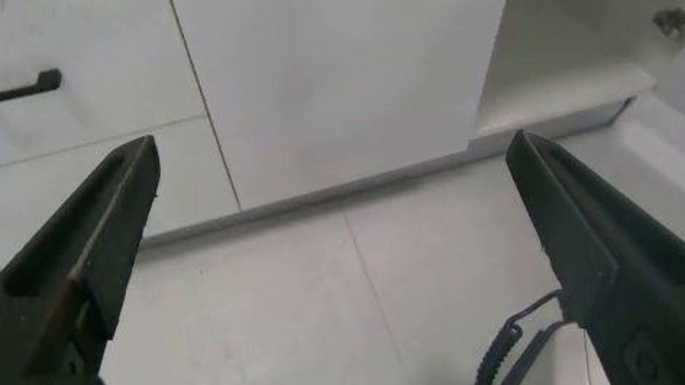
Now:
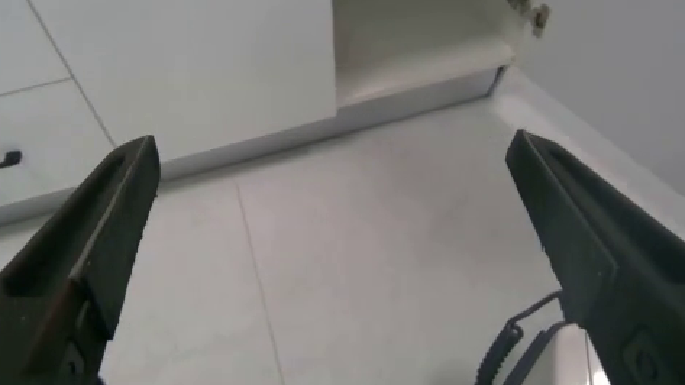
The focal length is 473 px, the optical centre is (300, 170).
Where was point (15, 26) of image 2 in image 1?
[162, 60]
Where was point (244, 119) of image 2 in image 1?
[374, 154]
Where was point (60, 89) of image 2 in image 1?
[191, 126]
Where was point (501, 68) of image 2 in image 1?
[631, 97]
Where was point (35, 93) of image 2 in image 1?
[166, 132]
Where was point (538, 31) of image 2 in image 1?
out of view
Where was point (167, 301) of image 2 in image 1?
[292, 358]
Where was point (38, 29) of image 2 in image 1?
[186, 63]
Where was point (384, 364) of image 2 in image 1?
out of view
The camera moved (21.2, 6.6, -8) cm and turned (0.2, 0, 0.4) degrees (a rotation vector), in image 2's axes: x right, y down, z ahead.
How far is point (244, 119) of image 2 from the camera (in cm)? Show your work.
Match in image 1: (374, 154)
Lens distortion: small
With the camera's turn undone = (374, 154) rotated by (-0.2, 0, -0.4) degrees = (374, 155)
Parallax in x = 374 - 244 = 130 px
Pixels from centre = 374 - 300 = 74 px
Depth = (focal length × move right - pixels from centre × move ahead) / parallax = (473 × 21.2 - 74 × (-8)) / 130 = (10027.6 - (-592)) / 130 = 10619.6 / 130 = 81.7 cm
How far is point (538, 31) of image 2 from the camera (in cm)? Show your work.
Match in image 1: out of view, so can't triangulate
Depth by eye ≈ 82.2 cm
